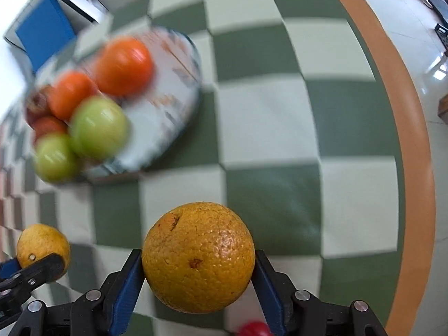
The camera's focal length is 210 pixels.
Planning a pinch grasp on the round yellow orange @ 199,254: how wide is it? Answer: 2.1 inches
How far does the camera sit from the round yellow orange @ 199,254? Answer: 3.4 inches
